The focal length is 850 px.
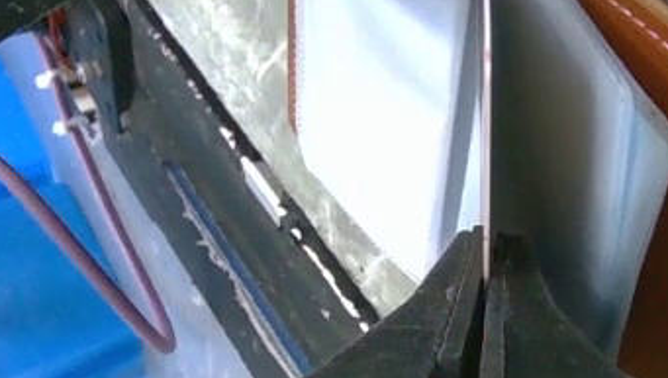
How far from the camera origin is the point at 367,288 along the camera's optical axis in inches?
10.18

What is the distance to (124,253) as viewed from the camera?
0.52m

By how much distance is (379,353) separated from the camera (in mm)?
92

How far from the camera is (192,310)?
1.458ft

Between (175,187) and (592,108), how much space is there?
0.29 meters

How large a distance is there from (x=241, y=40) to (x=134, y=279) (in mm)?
278

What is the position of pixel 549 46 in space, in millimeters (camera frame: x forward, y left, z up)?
(121, -32, 21)

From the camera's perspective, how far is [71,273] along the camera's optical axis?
1.962 ft

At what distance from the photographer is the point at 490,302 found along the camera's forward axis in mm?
108

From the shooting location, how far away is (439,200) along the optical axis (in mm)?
170

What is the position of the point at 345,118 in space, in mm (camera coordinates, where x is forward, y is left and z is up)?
(200, -3, 16)

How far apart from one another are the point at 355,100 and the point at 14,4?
0.230ft

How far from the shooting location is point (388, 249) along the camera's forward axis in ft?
0.65

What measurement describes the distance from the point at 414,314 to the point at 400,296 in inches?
5.37

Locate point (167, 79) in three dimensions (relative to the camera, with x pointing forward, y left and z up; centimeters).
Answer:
(36.0, 6.4, 4.4)

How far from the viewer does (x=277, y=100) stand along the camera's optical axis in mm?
271

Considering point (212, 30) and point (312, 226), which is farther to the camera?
point (212, 30)

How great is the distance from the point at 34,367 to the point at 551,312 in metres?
0.51

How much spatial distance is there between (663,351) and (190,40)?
0.760 ft
